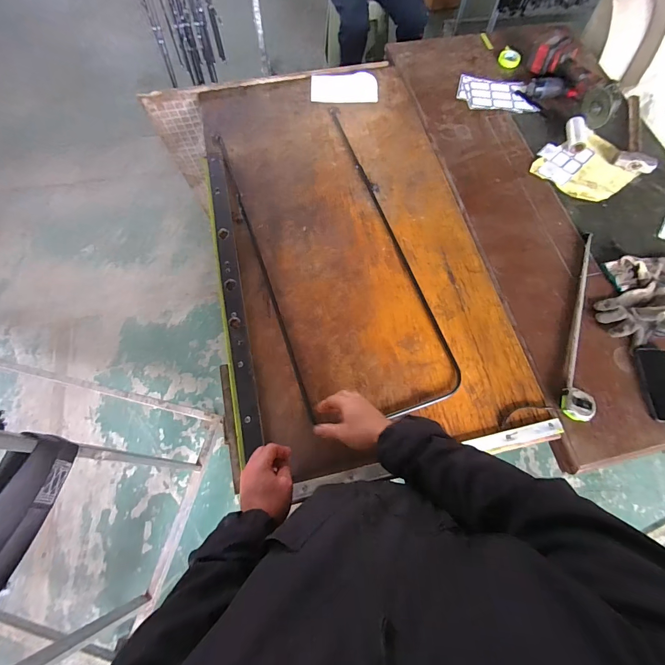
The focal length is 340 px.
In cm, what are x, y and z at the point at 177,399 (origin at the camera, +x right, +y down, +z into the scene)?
(-65.1, 28.0, 145.6)

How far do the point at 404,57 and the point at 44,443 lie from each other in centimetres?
142.7

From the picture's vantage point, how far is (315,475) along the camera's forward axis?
67.2 cm

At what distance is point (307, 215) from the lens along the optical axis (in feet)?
2.908

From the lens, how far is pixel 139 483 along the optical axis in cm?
135.0

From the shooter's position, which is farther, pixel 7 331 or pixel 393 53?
pixel 7 331

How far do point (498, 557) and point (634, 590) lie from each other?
83mm

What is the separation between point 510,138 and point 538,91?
0.210 metres

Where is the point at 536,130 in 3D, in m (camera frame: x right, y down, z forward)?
(0.628, -0.624, 1.041)

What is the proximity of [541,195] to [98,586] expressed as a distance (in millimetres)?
1918

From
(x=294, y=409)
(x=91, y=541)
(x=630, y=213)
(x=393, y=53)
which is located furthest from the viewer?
(x=91, y=541)

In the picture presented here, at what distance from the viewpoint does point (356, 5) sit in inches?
63.66

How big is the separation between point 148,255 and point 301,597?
1.794m

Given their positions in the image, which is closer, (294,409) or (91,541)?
(294,409)

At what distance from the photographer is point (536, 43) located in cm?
107.7

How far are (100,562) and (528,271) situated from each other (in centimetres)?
170.1

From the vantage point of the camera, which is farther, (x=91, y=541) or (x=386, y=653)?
(x=91, y=541)

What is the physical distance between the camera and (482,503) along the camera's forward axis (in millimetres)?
379

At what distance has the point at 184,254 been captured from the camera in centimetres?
172.3

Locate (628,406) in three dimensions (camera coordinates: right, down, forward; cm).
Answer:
(61.6, 15.3, 70.9)

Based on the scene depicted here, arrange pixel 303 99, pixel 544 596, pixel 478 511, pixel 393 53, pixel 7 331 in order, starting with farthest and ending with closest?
1. pixel 7 331
2. pixel 393 53
3. pixel 303 99
4. pixel 478 511
5. pixel 544 596

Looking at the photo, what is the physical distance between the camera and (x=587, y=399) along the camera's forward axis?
0.694 meters

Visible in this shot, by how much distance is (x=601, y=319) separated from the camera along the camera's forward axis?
787mm
